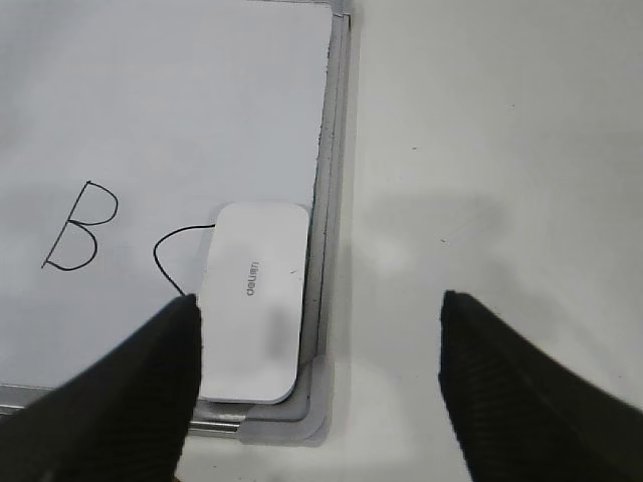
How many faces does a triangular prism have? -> Five faces
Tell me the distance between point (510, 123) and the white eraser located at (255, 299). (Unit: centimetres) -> That's roughly 28.7 cm.
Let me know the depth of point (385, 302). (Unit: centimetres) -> 33.8 cm or so.
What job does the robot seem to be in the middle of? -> Wiping a whiteboard
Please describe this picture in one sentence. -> Two dark, blurry gripper fingers reach in from the bottom of the view, near a grey-framed whiteboard with black marker writing and a white rectangular eraser on it, all on a pale surface.
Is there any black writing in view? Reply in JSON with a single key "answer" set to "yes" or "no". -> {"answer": "yes"}
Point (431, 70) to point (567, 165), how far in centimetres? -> The distance is about 15.5 cm.
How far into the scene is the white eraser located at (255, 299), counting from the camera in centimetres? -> It's roughly 28.9 cm from the lens.
